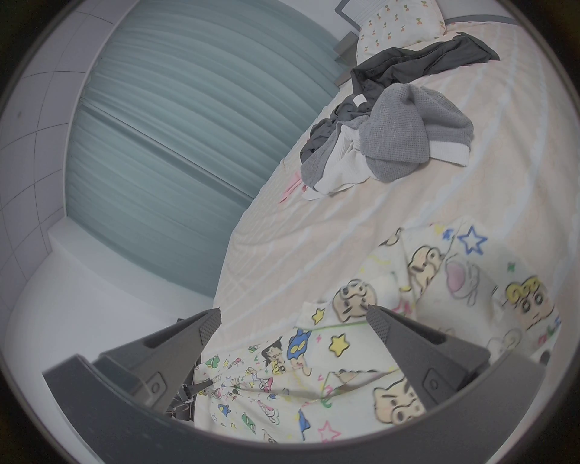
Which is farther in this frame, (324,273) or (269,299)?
(269,299)

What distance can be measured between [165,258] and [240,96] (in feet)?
6.322

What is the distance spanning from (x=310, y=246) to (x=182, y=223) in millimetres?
1651

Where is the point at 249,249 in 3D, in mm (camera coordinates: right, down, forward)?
(-171, 70, 646)

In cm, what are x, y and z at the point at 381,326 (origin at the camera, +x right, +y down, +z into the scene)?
(5.0, 5.1, 6.9)

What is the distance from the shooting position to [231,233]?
5.338ft

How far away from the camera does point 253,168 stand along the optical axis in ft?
4.317

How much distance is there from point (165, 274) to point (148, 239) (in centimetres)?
54.8

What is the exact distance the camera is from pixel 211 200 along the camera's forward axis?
4.606ft

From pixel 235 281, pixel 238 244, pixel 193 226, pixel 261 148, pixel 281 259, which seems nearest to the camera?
pixel 281 259

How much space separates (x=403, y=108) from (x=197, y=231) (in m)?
1.824

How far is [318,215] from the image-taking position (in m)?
0.337

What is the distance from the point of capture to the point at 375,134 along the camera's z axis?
0.180 metres

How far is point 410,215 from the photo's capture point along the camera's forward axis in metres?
0.161

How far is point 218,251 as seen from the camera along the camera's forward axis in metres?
1.722

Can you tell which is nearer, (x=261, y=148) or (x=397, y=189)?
(x=397, y=189)

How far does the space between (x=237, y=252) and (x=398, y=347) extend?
82.0cm

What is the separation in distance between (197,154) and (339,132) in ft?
4.449

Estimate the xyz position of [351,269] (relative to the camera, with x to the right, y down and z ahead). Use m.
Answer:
(0.086, 0.052, 0.206)

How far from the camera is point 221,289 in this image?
782mm

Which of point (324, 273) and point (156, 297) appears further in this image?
point (156, 297)

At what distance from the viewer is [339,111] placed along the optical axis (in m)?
0.297

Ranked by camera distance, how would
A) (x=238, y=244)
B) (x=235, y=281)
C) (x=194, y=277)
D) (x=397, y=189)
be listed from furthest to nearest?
(x=194, y=277), (x=238, y=244), (x=235, y=281), (x=397, y=189)
